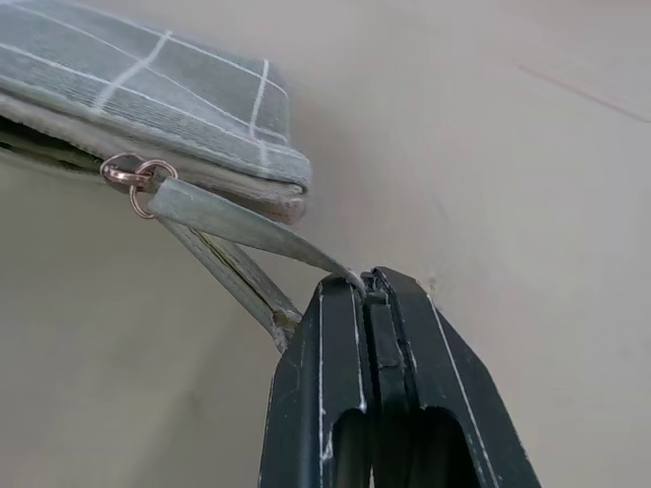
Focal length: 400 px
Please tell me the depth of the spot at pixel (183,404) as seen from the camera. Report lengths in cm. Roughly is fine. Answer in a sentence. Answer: The camera sees the spot at pixel (183,404) at a depth of 12 cm.
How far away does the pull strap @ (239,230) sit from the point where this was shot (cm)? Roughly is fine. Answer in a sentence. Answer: From where the picture was taken, the pull strap @ (239,230) is about 9 cm away.
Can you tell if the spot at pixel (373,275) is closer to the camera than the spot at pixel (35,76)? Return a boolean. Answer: true
